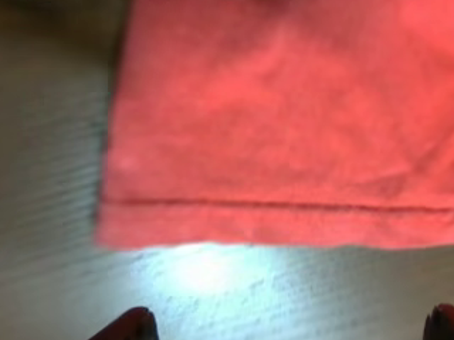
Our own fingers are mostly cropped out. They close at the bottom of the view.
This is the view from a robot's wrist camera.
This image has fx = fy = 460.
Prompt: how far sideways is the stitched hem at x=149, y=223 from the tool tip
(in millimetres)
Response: Left 51 mm.

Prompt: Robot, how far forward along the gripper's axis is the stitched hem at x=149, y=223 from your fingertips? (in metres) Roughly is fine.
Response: 0.07 m.

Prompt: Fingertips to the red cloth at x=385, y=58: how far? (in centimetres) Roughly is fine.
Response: 11 cm.

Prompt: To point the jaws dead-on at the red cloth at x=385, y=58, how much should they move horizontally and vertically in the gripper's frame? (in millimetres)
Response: Right 34 mm / up 34 mm.

